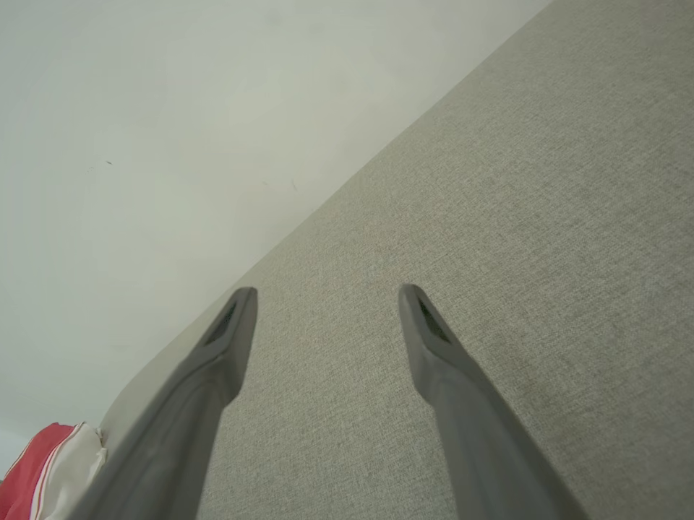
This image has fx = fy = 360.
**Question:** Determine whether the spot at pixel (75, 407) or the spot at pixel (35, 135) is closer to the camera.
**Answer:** spot at pixel (35, 135)

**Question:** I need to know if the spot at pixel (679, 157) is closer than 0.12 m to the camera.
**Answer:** Nope

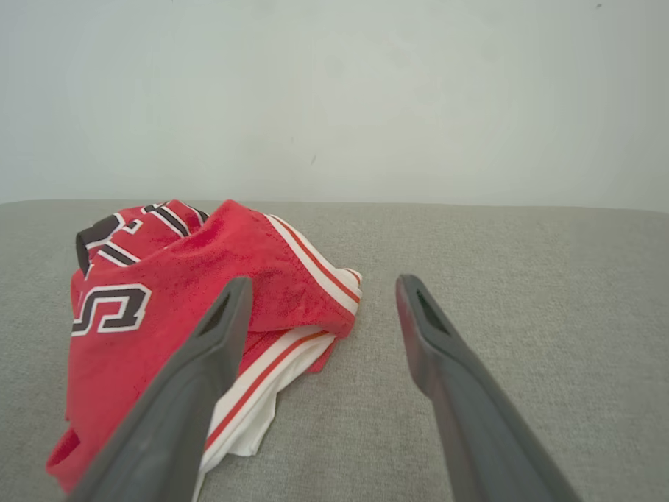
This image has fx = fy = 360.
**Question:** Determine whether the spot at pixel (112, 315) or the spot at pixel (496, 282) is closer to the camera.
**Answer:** spot at pixel (112, 315)

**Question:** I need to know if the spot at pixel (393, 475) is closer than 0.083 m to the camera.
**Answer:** Nope

